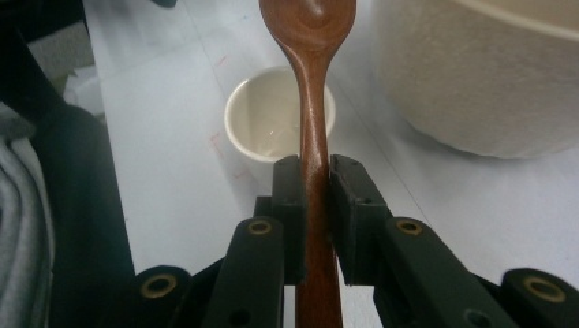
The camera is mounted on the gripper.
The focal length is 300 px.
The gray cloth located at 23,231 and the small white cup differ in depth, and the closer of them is the small white cup.
